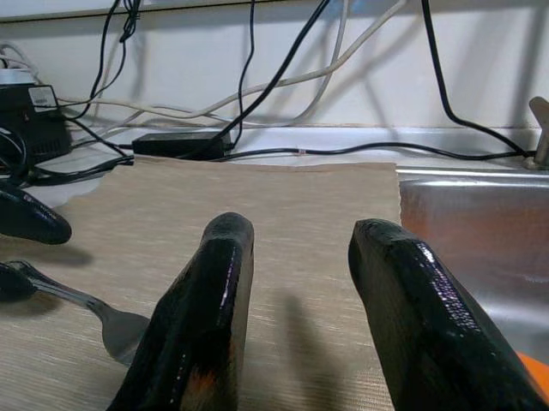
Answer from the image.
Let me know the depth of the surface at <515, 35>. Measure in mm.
Close to 410 millimetres.

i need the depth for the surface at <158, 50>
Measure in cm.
It's roughly 51 centimetres from the lens.

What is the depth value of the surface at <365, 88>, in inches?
Estimated at 18 inches.

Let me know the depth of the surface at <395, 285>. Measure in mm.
68 millimetres or so.

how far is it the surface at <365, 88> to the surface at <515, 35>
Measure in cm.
Best guess: 18 centimetres.

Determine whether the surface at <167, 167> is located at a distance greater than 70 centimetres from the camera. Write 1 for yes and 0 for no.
0

